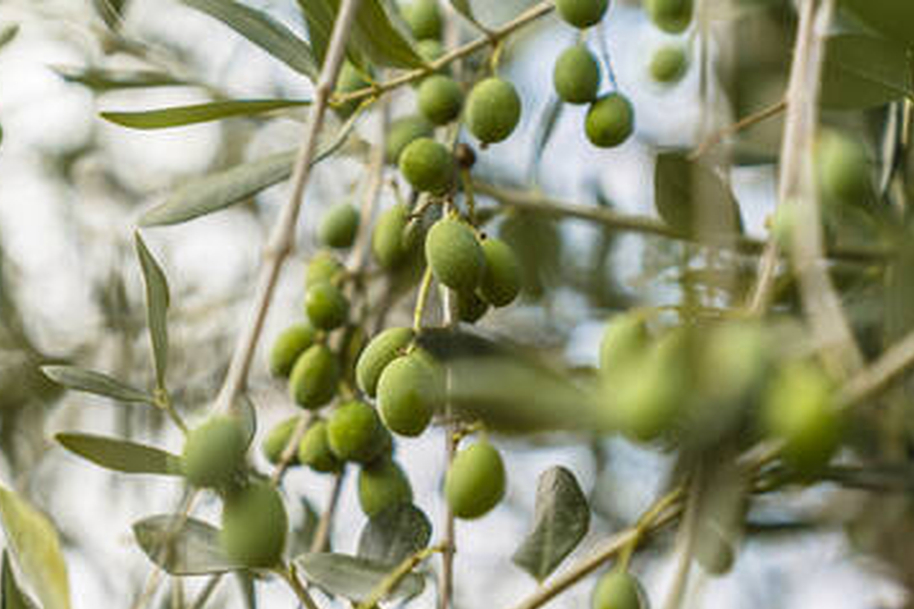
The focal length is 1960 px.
> Quick check: the olive leaf located at <554, 523> wider than 2.4 centimetres? (yes/no)
no
> Which is physically bigger? the unripe olive located at <802, 415> or the blurred leaf located at <195, 113>
the blurred leaf
